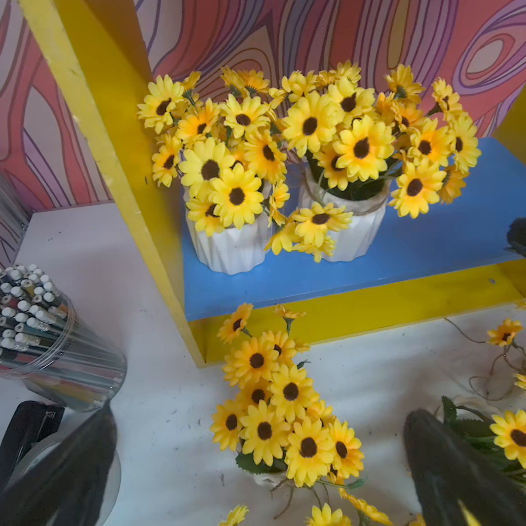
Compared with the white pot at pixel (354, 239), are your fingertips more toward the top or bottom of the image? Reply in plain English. The fingertips are closer to the bottom edge than the white pot at pixel (354, 239).
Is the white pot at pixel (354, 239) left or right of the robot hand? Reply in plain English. That's right.
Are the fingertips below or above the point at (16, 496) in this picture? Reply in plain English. In the picture, the fingertips are above the point at (16, 496).
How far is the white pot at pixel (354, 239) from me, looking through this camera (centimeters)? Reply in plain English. The white pot at pixel (354, 239) sits about 30.1 cm away.
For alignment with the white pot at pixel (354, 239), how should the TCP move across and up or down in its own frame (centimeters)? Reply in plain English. To line the gripper up with the white pot at pixel (354, 239) in its own frame, it should move 9.9 cm to the right and 3.2 cm down.
